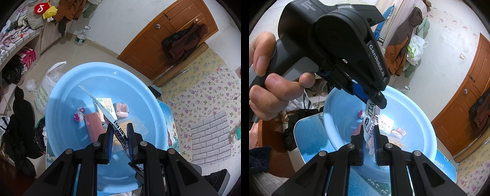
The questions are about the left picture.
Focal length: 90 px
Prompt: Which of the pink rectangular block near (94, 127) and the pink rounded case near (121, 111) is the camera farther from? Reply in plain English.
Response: Of the pair the pink rectangular block near (94, 127) and the pink rounded case near (121, 111), the one farther out is the pink rounded case.

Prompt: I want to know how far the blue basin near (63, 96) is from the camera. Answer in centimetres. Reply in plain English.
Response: The blue basin near (63, 96) appears at a camera distance of 13.0 centimetres.

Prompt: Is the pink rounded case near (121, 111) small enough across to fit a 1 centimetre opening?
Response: no

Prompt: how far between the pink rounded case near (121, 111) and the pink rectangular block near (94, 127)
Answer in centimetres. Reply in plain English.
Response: The distance of the pink rounded case near (121, 111) from the pink rectangular block near (94, 127) is about 6.9 centimetres.

